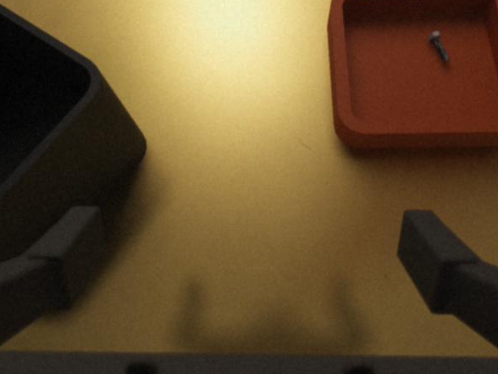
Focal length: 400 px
- Relative to the gripper's current aim, how far over and up or down is the bin @ [22, 116]?
- It needs 0.14 m left and 0.01 m up.
- how far do I still have to push forward to be even with the bin @ [22, 116]
- I'd say 0.12 m.
- which way to nudge the arm for the bolt, left or right
- Should be right.
- Find: distance between gripper tips and the tray @ [417, 69].
- Approximately 0.17 m.
